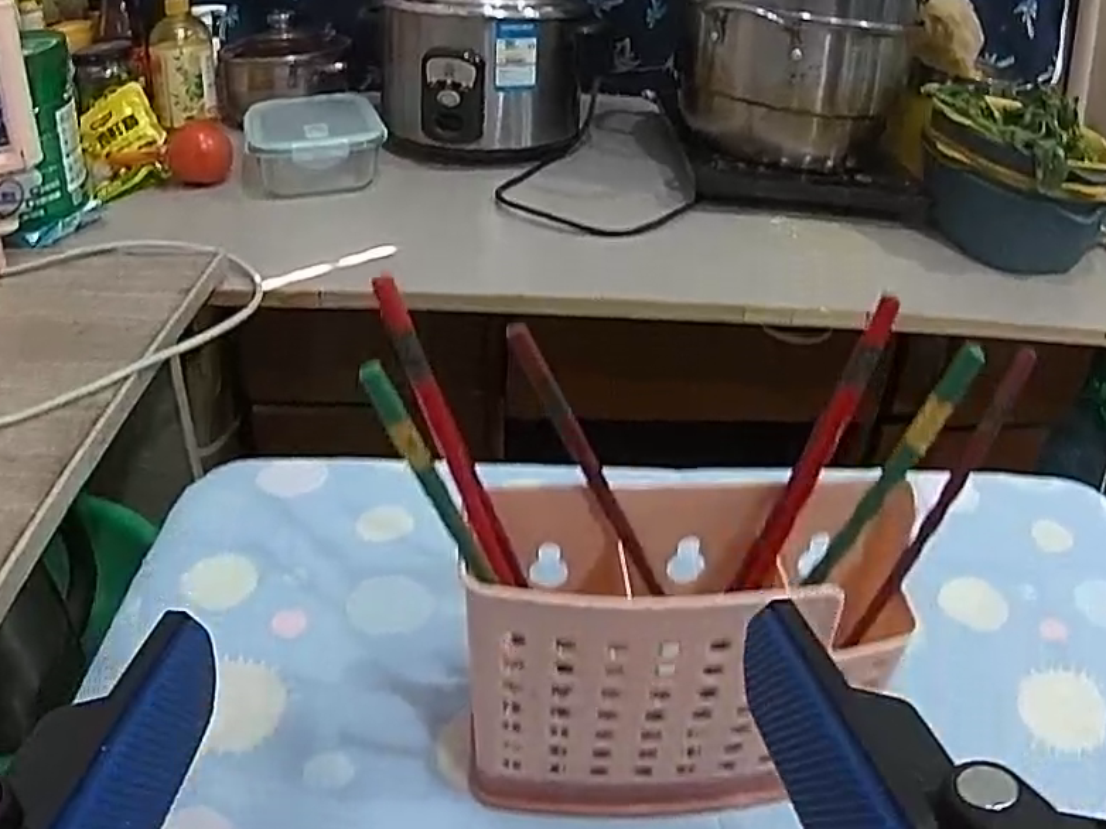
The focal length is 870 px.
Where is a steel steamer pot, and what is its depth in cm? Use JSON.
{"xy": [805, 9], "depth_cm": 77.1}
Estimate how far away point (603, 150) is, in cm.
103.8
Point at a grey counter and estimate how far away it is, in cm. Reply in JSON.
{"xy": [614, 270], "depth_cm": 75.2}
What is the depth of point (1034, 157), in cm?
69.0
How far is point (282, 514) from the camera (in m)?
0.543
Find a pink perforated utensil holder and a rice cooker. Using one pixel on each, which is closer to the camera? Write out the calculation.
Pink perforated utensil holder: at (649, 695), depth ≈ 31.4 cm
Rice cooker: at (480, 44), depth ≈ 88.9 cm
Depths: 31.4 < 88.9
Answer: pink perforated utensil holder
